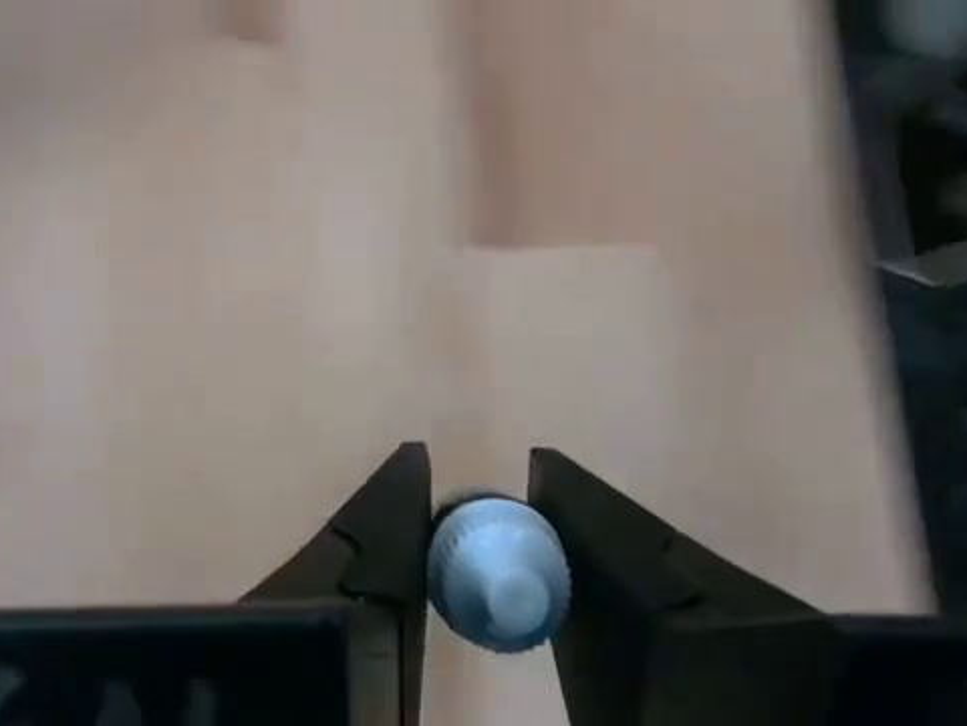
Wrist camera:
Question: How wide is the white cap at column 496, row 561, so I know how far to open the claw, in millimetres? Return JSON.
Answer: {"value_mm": 16}

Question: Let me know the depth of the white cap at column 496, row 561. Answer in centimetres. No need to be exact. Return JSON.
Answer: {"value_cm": 7}

